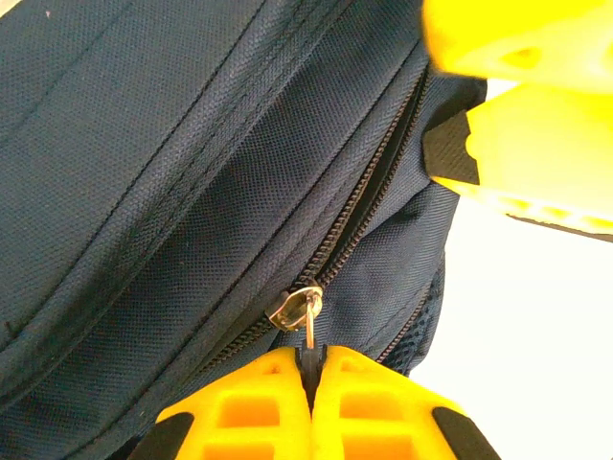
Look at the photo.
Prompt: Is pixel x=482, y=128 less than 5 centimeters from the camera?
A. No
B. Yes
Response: A

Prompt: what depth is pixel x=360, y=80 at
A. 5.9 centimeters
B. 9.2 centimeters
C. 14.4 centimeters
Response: B

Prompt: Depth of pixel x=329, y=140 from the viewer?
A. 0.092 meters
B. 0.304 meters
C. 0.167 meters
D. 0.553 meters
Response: A

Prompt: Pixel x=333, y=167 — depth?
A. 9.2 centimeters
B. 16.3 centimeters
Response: A

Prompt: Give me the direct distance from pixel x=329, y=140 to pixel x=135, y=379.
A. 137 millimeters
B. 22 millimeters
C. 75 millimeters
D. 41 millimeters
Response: C

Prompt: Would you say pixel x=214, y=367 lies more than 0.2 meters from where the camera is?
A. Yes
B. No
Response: B

